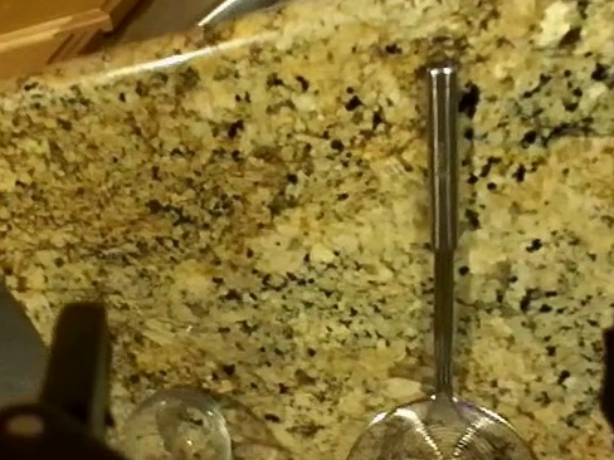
Q: What's the depth of the spot at (171, 97) in this frame?
A: Estimated at 58cm.
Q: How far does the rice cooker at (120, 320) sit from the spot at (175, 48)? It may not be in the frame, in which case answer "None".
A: None
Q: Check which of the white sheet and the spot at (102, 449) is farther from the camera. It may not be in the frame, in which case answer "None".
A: None
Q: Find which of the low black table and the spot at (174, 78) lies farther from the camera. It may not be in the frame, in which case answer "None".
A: None
Q: Depth estimate for the metal spiral skimmer, please. It may not be in the frame, in which case answer "None".
A: I'd say 71cm.
